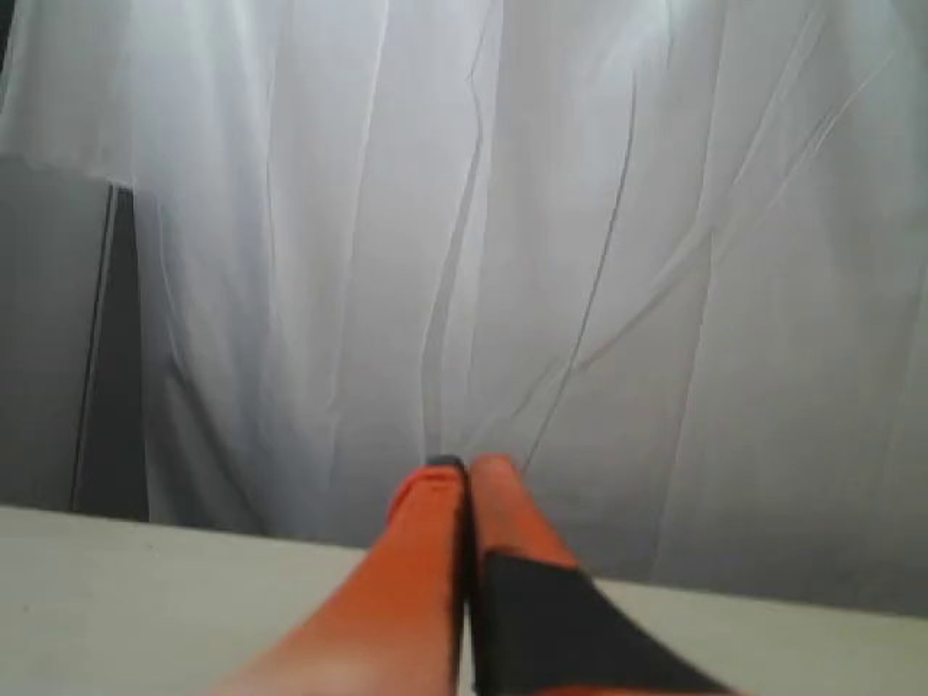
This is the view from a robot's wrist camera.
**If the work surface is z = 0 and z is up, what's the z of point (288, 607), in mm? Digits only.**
0

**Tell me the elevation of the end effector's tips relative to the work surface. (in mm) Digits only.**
273

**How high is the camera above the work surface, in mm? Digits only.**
317

